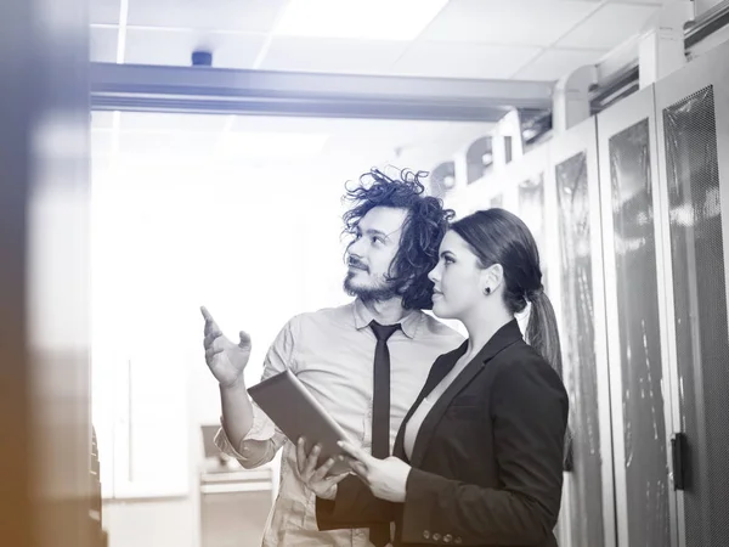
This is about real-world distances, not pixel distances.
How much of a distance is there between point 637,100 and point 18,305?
1.68 metres

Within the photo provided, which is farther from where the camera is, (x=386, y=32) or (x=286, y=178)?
(x=386, y=32)

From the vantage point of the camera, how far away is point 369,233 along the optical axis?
259 cm

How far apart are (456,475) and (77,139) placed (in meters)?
1.22

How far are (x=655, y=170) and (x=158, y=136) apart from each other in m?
1.39

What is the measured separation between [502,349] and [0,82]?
1305mm

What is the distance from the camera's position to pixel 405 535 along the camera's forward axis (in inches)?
92.5

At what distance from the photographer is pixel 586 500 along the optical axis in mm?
2773

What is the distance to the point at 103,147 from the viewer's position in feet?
8.40

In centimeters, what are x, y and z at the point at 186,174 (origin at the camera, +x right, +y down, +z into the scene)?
(-48, -27, 266)

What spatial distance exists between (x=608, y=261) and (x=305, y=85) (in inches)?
38.5

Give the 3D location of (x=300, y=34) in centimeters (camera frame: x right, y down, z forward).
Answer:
(-24, -90, 372)

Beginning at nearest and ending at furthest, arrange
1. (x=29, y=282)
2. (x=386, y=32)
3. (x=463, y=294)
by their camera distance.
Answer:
(x=29, y=282), (x=463, y=294), (x=386, y=32)

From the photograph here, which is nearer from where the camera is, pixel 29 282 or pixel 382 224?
pixel 29 282

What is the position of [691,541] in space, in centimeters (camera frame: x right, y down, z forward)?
(84, 69, 251)

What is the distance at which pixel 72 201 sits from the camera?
2291mm

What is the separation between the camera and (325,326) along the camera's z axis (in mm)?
2584

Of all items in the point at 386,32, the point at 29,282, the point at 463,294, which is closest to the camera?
the point at 29,282

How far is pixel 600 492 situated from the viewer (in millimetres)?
2768

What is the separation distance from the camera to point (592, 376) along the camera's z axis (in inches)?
110

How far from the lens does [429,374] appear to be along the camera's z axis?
2504 millimetres

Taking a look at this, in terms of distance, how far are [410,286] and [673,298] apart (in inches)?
27.0

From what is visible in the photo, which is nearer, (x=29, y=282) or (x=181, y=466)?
(x=29, y=282)
